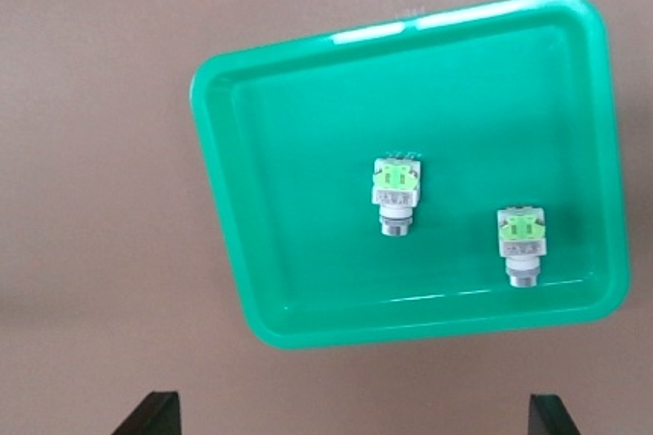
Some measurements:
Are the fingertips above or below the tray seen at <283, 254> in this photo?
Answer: Below.
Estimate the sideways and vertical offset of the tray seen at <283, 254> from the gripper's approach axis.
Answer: 9.3 centimeters to the left, 3.6 centimeters down.
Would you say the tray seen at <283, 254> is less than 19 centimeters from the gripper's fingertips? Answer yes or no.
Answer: No.
